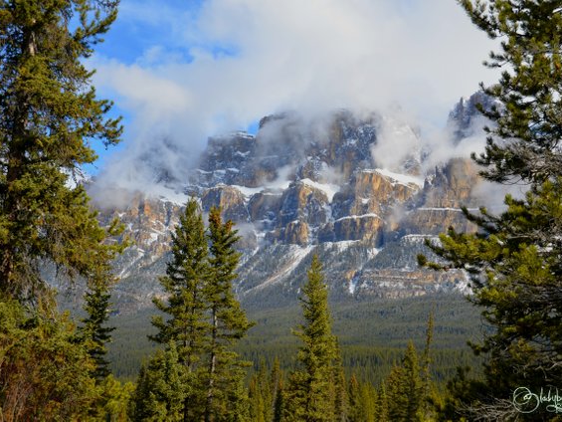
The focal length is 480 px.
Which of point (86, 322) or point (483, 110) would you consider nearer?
point (483, 110)

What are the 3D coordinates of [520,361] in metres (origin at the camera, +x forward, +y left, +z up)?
(9.16, -4.53, -2.85)

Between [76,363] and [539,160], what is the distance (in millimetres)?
10574

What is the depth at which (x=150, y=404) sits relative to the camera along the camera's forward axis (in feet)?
85.8

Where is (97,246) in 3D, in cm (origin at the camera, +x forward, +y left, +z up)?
(1114, 422, -81)

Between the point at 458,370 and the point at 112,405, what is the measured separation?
26837 millimetres

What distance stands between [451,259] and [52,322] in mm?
8823

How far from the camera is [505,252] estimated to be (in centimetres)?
920

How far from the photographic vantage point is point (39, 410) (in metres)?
9.87

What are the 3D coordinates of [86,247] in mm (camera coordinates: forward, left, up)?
(11009, 4440, -828)

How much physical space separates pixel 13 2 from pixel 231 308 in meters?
19.2

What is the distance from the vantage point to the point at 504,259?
9084 millimetres

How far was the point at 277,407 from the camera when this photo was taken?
73933 mm

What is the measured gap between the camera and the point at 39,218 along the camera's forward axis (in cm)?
1056

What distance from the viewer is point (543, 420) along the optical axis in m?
8.69

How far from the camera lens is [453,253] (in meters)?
10.2

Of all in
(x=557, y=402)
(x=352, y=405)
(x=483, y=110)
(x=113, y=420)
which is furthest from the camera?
(x=352, y=405)

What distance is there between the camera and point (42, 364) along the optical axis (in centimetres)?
1008

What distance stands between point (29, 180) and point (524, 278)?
9781mm

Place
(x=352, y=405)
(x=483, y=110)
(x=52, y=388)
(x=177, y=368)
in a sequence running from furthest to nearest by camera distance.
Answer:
(x=352, y=405) > (x=177, y=368) > (x=483, y=110) > (x=52, y=388)

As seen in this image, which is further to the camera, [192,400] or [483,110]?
[192,400]

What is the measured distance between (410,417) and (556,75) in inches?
1843
